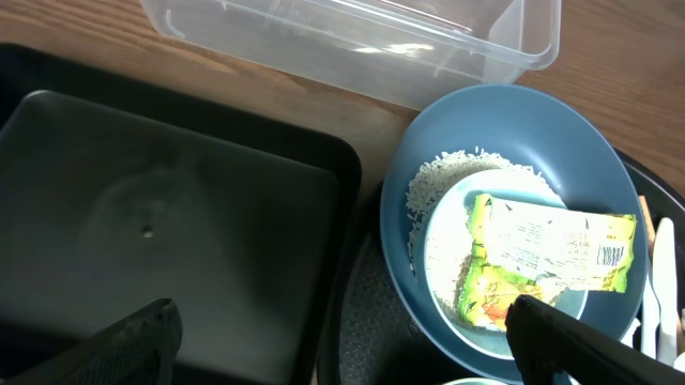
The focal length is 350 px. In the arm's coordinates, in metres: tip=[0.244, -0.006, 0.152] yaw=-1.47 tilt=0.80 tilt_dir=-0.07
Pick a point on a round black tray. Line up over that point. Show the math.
Round black tray: at (377, 352)
Going straight down, the gripper lands at: (303, 314)
Gap right in the image ≈ 0.053 m
Gap up in the image ≈ -0.025 m
Image right, in the arm's axes = (cos(yaw), sin(yaw)) = (cos(-1.47), sin(-1.47)) = (0.101, -0.995)
Image up, in the arm's axes = (-sin(yaw), cos(yaw)) = (0.995, 0.101)
Move = gap right · image right + gap up · image up = 0.053 · (0.101, -0.995) + (-0.025) · (0.995, 0.101) = (-0.020, -0.055) m
Target = tip + move = (0.244, -0.006) + (-0.020, -0.055) = (0.224, -0.061) m
Length of the move = √((-0.020)² + (-0.055)²) = 0.059 m
Lined up before moving (within 0.02 m)? 0.059 ≥ 0.02, so no
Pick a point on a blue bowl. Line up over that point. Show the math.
Blue bowl: at (507, 119)
Going straight down, the gripper lands at: (303, 314)
Gap right in the image ≈ 0.150 m
Gap up in the image ≈ 0.146 m
Image right, in the arm's axes = (cos(yaw), sin(yaw)) = (cos(-1.47), sin(-1.47)) = (0.101, -0.995)
Image up, in the arm's axes = (-sin(yaw), cos(yaw)) = (0.995, 0.101)
Move = gap right · image right + gap up · image up = 0.150 · (0.101, -0.995) + 0.146 · (0.995, 0.101) = (0.160, -0.135) m
Target = tip + move = (0.244, -0.006) + (0.160, -0.135) = (0.404, -0.141) m
Length of the move = √(0.160² + (-0.135)²) = 0.209 m
Lined up before moving (within 0.02 m)? 0.209 ≥ 0.02, so no
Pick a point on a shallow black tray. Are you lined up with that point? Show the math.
Shallow black tray: at (34, 71)
Going straight down, the gripper lands at: (303, 314)
Gap right in the image ≈ -0.203 m
Gap up in the image ≈ 0.166 m
Image right, in the arm's axes = (cos(yaw), sin(yaw)) = (cos(-1.47), sin(-1.47)) = (0.101, -0.995)
Image up, in the arm's axes = (-sin(yaw), cos(yaw)) = (0.995, 0.101)
Move = gap right · image right + gap up · image up = -0.203 · (0.101, -0.995) + 0.166 · (0.995, 0.101) = (0.145, 0.219) m
Target = tip + move = (0.244, -0.006) + (0.145, 0.219) = (0.389, 0.213) m
Length of the move = √(0.145² + 0.219²) = 0.263 m
Lined up (within 0.02 m)? 0.263 ≥ 0.02, so no
